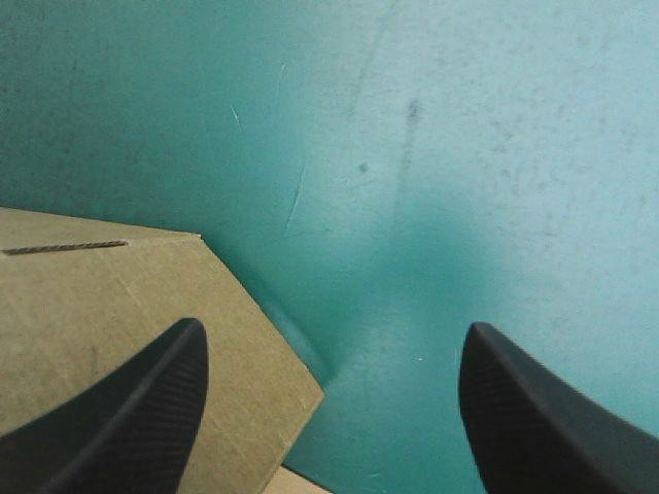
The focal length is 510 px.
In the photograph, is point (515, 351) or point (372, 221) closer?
point (515, 351)

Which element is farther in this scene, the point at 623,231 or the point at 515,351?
the point at 623,231

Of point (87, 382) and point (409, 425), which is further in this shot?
point (409, 425)

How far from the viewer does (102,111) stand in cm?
29.0

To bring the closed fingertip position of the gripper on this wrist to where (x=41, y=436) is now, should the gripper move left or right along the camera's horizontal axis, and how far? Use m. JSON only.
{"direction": "left", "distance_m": 0.041}

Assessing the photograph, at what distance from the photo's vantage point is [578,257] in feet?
0.79

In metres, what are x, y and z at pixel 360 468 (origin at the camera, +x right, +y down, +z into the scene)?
(0.017, 0.128, 0.266)

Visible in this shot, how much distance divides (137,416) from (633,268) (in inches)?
9.04

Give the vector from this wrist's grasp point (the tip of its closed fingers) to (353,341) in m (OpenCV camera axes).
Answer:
(0.012, 0.029, 0.142)

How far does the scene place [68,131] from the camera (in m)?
0.29

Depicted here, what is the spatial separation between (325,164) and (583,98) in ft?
0.41

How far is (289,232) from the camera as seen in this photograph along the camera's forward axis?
269mm

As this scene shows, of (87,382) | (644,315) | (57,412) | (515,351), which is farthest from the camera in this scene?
(644,315)

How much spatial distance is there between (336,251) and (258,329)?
0.182ft

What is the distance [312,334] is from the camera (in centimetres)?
26.9

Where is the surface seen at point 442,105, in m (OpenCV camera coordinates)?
(0.056, -0.058, 0.250)

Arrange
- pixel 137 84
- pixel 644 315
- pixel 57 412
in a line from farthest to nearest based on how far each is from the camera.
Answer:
1. pixel 137 84
2. pixel 644 315
3. pixel 57 412

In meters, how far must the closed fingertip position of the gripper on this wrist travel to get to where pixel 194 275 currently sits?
0.14

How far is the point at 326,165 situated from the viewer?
0.26 metres

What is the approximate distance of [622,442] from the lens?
7.3 centimetres

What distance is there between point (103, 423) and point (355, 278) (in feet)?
0.64

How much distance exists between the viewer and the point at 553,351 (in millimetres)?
244

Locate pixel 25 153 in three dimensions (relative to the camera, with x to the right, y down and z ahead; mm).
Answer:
(-177, -41, 301)

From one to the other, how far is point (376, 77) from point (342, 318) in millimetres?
124

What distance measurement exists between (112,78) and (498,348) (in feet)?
0.86

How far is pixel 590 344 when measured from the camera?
24.1cm

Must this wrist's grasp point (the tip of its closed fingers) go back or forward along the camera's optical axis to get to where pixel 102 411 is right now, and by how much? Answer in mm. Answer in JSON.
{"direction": "back", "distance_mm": 43}
